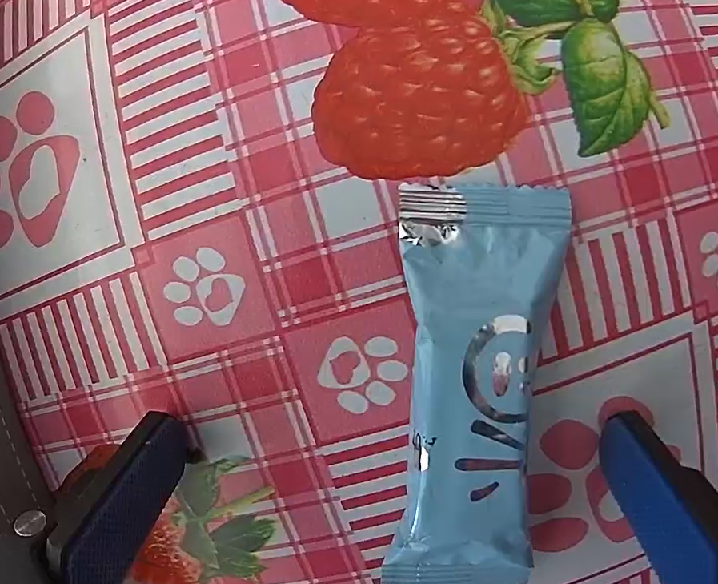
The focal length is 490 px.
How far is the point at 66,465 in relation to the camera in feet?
0.479

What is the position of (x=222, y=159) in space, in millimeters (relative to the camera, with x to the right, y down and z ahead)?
(-39, -37, 131)

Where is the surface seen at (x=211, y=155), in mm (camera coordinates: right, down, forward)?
(-42, -38, 132)

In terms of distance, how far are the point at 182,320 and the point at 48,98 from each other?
0.300 ft

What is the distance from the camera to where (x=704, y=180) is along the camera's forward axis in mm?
122

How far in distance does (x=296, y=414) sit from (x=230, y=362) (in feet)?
0.078

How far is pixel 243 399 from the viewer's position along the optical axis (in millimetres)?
137

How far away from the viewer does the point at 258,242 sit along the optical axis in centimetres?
13.3

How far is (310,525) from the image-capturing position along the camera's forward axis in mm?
140

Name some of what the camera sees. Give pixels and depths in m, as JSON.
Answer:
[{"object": "pink checked strawberry-and-paw-print cloth", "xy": [242, 66], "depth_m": 0.129}, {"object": "light blue foil snack packet", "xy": [474, 379], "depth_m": 0.112}]

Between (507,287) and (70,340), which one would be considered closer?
(507,287)

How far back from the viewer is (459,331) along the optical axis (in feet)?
0.373

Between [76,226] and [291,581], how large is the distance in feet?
0.436

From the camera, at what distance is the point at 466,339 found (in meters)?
0.113

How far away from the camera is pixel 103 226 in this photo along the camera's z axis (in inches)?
5.36

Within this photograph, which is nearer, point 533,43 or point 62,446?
point 533,43
